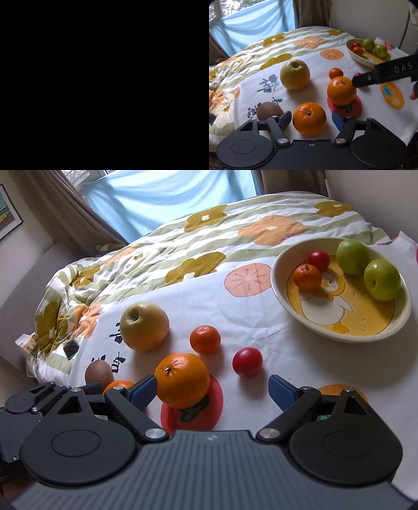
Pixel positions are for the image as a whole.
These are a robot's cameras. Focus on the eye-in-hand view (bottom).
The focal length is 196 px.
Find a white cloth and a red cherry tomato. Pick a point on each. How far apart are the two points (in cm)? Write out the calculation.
White cloth: pixel (261, 326), depth ≈ 23.9 cm
Red cherry tomato: pixel (247, 361), depth ≈ 19.5 cm
Difference in the image plane ≈ 4.5 cm
Depth difference = 23.9 − 19.5 = 4.4 cm
Distance = √(difference in the image plane² + depth difference²) = √(4.5² + 4.4²) = 6.3 cm
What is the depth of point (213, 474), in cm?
4.1
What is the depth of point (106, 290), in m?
0.943
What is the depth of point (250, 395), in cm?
19.3
